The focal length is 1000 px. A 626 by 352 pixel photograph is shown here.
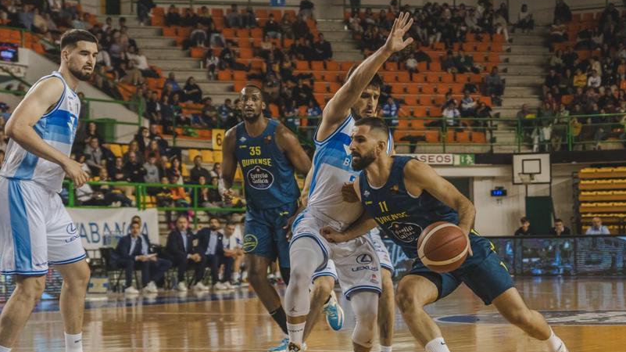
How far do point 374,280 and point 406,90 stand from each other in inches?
1004

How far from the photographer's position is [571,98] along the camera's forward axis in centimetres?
3147

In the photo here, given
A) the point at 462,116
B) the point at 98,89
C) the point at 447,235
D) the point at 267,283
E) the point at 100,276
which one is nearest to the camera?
the point at 447,235

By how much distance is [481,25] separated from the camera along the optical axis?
3511 cm

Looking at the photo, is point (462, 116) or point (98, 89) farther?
point (462, 116)

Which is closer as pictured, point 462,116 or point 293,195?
point 293,195

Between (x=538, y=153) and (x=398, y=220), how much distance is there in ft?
75.3

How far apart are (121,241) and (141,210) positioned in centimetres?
132

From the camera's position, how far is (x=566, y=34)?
3470 centimetres

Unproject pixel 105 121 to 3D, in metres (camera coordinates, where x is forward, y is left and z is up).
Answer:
(22.22, 4.60, 1.21)

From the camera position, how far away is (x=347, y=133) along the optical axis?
7.25 meters

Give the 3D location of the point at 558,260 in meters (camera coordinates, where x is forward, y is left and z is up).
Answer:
(23.33, -5.71, -1.97)

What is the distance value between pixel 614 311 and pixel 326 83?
19.3 metres

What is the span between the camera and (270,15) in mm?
33334

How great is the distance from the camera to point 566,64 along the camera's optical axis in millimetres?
32872

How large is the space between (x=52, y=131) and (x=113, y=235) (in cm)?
1259

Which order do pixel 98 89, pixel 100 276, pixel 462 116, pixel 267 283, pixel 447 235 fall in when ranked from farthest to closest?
pixel 462 116, pixel 98 89, pixel 100 276, pixel 267 283, pixel 447 235

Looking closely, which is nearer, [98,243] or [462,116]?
[98,243]

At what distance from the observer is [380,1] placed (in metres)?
36.1

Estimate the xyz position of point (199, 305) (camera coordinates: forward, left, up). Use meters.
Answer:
(15.26, 1.73, -1.97)

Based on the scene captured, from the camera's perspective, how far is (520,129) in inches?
1122

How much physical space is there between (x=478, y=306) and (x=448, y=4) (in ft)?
76.7

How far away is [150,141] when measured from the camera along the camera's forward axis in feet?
72.3
